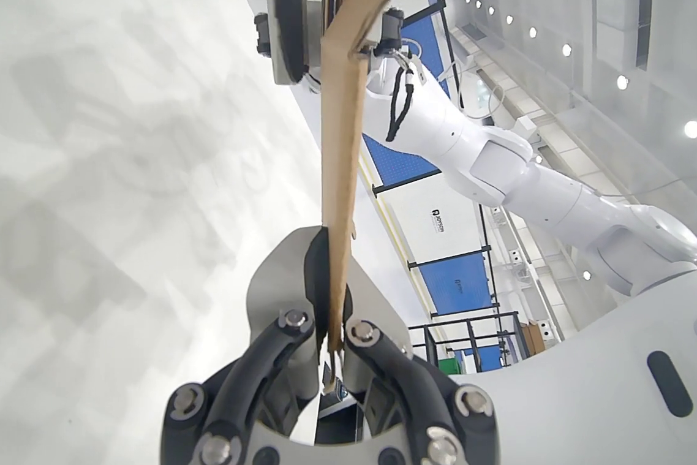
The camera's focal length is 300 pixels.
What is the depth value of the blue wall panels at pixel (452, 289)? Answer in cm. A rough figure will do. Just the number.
395
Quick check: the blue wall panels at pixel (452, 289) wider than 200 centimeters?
Nope
